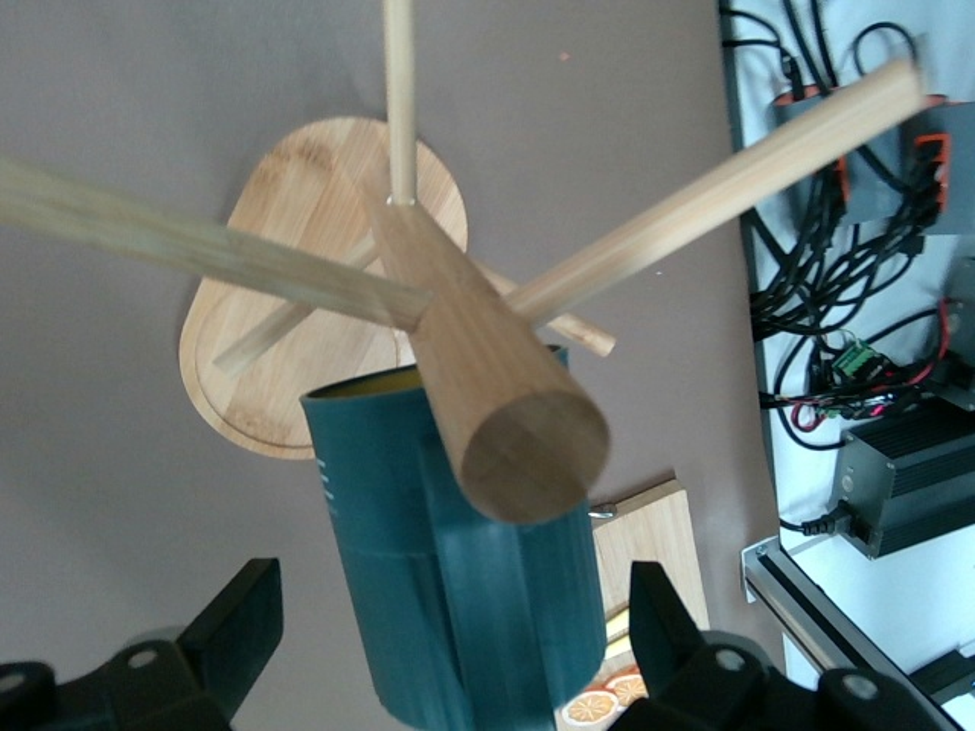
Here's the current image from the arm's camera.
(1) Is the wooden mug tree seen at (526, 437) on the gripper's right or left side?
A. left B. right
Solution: B
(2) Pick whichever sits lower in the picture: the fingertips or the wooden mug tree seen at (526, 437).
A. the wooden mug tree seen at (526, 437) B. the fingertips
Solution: B
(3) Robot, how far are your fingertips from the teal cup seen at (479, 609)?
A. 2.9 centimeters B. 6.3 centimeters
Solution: A
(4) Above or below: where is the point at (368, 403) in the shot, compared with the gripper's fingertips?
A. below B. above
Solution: B
